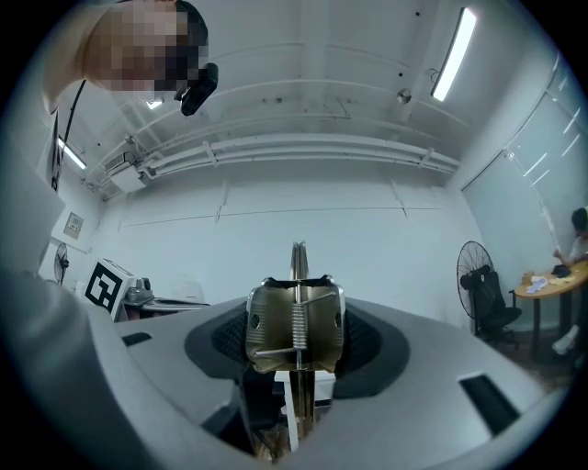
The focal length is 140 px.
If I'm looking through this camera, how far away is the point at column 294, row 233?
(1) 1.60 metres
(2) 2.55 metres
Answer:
1
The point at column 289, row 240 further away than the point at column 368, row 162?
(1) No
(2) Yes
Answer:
1
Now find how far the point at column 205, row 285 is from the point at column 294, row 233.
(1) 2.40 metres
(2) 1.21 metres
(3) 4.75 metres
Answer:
2
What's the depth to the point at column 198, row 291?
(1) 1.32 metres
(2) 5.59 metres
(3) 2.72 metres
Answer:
1
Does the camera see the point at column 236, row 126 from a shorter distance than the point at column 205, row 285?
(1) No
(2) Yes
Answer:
1
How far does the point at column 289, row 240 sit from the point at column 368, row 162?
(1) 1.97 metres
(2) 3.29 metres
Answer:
1
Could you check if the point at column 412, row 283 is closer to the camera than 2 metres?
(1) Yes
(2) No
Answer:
1
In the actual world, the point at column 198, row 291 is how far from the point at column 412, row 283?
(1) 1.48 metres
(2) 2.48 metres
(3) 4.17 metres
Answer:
2
